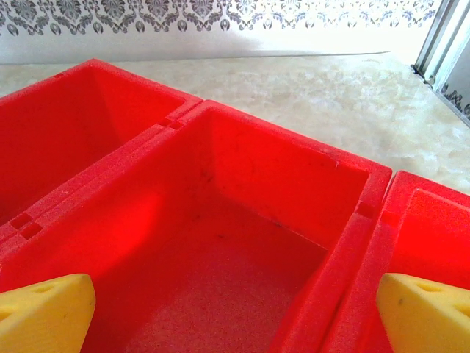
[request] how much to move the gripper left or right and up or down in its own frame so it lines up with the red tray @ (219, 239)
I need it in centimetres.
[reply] It's 1.1 cm left and 5.4 cm down.
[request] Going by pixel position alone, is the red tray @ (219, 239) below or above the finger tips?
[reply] The red tray @ (219, 239) appears above the finger tips in the photo.
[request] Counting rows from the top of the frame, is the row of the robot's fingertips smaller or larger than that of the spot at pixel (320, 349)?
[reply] The row number is smaller for the robot's fingertips.
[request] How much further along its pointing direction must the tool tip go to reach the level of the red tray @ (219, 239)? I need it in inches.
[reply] About 3.8 in, forward only.
